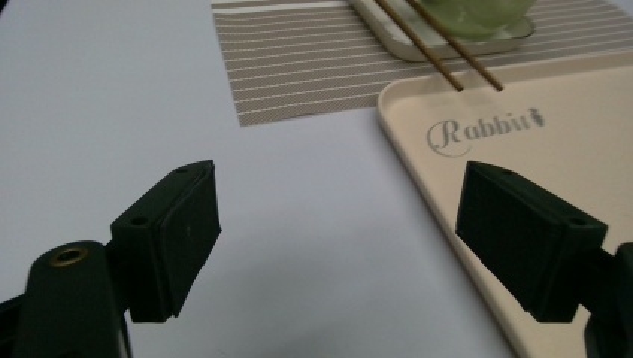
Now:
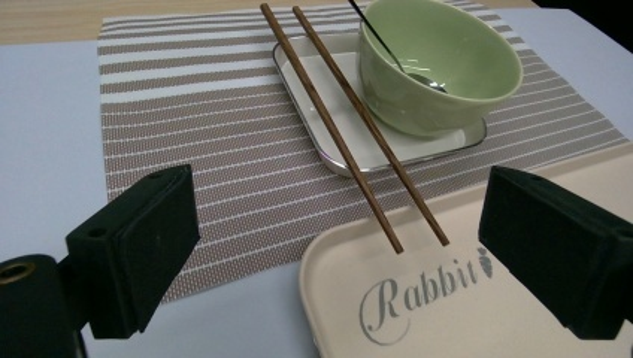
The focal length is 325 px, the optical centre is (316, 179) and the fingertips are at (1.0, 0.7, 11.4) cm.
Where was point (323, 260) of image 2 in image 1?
[394, 105]
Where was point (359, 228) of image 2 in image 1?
[423, 86]
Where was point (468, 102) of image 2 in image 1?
out of view
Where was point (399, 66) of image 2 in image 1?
out of view
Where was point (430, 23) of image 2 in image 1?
out of view
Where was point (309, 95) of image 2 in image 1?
[379, 5]
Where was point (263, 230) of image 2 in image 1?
[345, 87]
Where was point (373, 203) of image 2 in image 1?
[436, 61]
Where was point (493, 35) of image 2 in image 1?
out of view
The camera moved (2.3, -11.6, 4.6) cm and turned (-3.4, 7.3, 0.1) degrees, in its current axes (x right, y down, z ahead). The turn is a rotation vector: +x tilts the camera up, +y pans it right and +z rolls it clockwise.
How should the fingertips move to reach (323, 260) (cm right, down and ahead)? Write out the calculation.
Match in image 1: (394, 105)
Lens distortion: small
With the camera's turn undone = (394, 105) rotated by (3.4, -7.3, -0.1) degrees = (352, 86)
Parallax in y = 86 - 260 = -174 px
Pixels from centre = 86 - 179 = -93 px
Depth = (focal length * move down - pixels from centre * move ahead) / parallax = (325 * (-11.6) - (-93) * 4.6) / (-174) = (-3770 - (-427.8)) / (-174) = -3342.2 / (-174) = 19.2 cm
Right of the camera = (x - centre x) * depth / focal length = (323 - 316) * 19.2 / 325 = 0.4 cm
Down from the camera = (y - centre y) * depth / focal length = (260 - 179) * 19.2 / 325 = 4.8 cm
Offset = (right, down, depth) - fingertips = (0.4, 4.8, 19.2) - (1.0, 0.7, 11.4) = (-0.6, 4.1, 7.8) cm
Is that point where the fingertips would close? no
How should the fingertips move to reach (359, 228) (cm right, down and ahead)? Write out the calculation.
Match in image 1: (423, 86)
Lens distortion: small
With the camera's turn undone = (423, 86) rotated by (3.4, -7.3, -0.1) degrees = (380, 68)
Parallax in y = 68 - 228 = -160 px
Pixels from centre = 68 - 179 = -111 px
Depth = (focal length * move down - pixels from centre * move ahead) / parallax = (325 * (-11.6) - (-111) * 4.6) / (-160) = (-3770 - (-510.6)) / (-160) = -3259.4 / (-160) = 20.4 cm
Right of the camera = (x - centre x) * depth / focal length = (359 - 316) * 20.4 / 325 = 2.7 cm
Down from the camera = (y - centre y) * depth / focal length = (228 - 179) * 20.4 / 325 = 3.1 cm
Offset = (right, down, depth) - fingertips = (2.7, 3.1, 20.4) - (1.0, 0.7, 11.4) = (1.7, 2.4, 9.0) cm
Is that point where the fingertips would close? no
